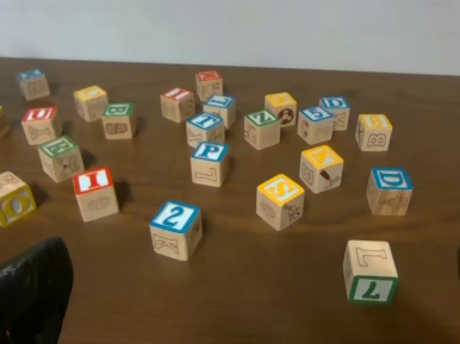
Moving the green-lettered cube located at column 368, row 261 which way, right or left, would make it less off-centre in the picture? -> left
From which side of the photo should a sideways-moving cover start so that the green-lettered cube located at column 368, row 261 stays visible longer than the yellow-faced cube located at column 279, row 193, left or right? -> left
If you cut out the green-edged block located at column 374, row 288 and the yellow-faced cube located at column 279, row 193 and pasted them in a row reversing their left-to-right order, which would be leftmost, the yellow-faced cube located at column 279, row 193 or the green-edged block located at column 374, row 288? -> the green-edged block
